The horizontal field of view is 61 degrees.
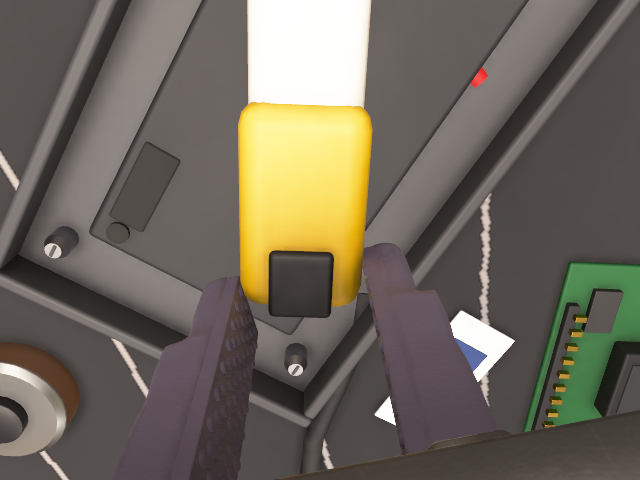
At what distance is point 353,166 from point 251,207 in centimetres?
2.6

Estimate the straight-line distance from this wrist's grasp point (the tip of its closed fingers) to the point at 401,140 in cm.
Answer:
19.0

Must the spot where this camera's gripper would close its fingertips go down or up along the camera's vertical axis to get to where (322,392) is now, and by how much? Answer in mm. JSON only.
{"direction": "down", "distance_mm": 88}

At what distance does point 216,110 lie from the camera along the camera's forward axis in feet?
1.019

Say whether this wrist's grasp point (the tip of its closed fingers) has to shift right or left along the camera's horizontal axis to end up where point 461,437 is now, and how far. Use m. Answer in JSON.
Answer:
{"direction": "right", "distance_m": 0.024}

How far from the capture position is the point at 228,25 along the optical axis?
29.2 cm

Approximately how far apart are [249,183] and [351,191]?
0.080ft

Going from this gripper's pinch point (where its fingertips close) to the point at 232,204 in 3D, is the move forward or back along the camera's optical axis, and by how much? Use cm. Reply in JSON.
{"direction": "forward", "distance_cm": 18.2}

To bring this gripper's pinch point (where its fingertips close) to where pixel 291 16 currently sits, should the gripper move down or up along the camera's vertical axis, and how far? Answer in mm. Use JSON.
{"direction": "up", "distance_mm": 63}

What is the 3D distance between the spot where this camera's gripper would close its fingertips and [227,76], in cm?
19.1

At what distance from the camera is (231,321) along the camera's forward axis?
130mm

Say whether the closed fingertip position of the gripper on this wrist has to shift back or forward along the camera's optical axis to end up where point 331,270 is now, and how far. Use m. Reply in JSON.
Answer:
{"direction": "back", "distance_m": 0.019}

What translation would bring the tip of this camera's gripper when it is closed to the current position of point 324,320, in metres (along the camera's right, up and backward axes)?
(0.006, -0.041, -0.222)

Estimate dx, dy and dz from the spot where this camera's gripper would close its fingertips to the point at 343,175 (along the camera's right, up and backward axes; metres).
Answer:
(0.009, 0.030, 0.025)

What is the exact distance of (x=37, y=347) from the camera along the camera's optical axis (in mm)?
394

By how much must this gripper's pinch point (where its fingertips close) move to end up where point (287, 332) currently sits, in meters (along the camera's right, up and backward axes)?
(-0.019, -0.049, -0.220)

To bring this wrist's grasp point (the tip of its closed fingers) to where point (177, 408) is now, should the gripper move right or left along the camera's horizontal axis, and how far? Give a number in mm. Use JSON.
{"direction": "left", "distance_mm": 23}

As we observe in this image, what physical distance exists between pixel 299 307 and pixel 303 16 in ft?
0.224

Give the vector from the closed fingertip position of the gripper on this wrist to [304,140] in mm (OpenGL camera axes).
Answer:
(0, 37, 28)

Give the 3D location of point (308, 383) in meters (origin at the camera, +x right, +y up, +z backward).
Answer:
(-0.008, -0.105, -0.395)
